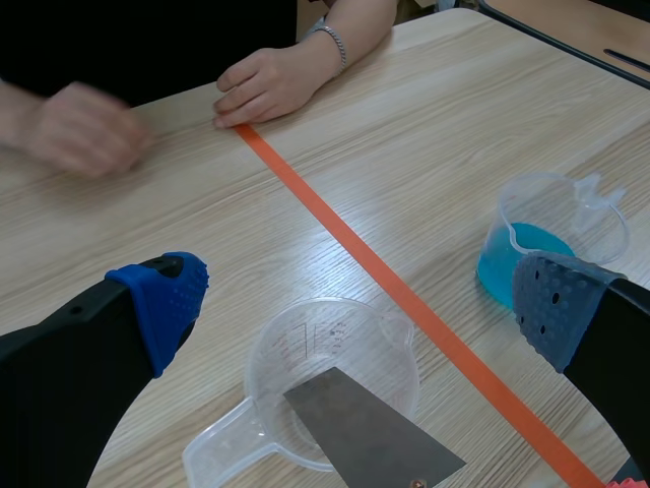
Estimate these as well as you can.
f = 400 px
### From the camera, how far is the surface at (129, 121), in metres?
Approx. 0.405 m

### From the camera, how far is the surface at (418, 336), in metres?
Approx. 0.324 m

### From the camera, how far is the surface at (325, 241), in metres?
Approx. 0.382 m

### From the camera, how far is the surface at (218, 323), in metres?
Approx. 0.326 m

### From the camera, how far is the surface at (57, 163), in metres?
Approx. 0.385 m

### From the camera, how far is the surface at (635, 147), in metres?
Approx. 0.488 m

